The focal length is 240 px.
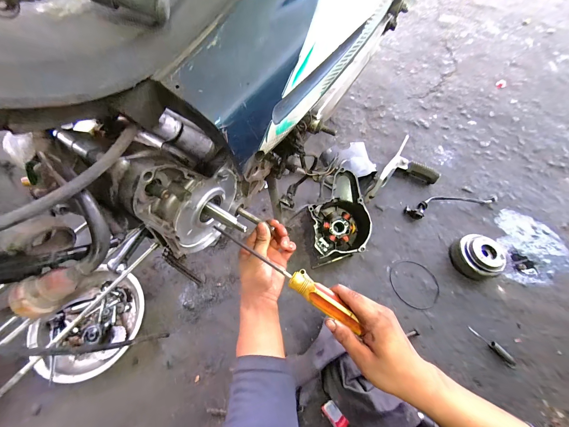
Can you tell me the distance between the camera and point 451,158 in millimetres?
775

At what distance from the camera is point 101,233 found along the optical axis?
166 millimetres

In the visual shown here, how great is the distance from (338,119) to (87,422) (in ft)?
3.220

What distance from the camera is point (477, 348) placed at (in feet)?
1.710

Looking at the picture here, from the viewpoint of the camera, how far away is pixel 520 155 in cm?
81.2

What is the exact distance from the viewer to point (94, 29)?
149mm

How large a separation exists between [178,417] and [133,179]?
50.1cm

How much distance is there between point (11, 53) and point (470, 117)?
1.149 m

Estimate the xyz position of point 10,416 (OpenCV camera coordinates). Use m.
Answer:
(-0.505, 0.375, 0.442)

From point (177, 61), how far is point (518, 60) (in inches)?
59.65

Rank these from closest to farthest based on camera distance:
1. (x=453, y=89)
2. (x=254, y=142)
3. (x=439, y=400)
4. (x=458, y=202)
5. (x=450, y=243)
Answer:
(x=254, y=142), (x=439, y=400), (x=450, y=243), (x=458, y=202), (x=453, y=89)

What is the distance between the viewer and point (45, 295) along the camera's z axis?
162mm

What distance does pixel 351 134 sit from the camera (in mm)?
809

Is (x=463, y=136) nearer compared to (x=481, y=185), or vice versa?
(x=481, y=185)

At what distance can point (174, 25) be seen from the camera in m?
0.168

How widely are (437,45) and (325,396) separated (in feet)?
4.598

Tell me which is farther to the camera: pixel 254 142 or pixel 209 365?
pixel 209 365

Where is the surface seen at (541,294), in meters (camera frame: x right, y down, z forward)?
(0.628, 0.198, 0.586)

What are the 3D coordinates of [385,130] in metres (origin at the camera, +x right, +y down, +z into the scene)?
(0.349, -0.288, 0.829)

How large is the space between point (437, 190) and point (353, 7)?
2.058 feet

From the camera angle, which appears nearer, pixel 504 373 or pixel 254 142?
pixel 254 142

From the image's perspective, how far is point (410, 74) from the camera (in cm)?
97.5

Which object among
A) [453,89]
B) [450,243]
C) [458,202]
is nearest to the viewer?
[450,243]
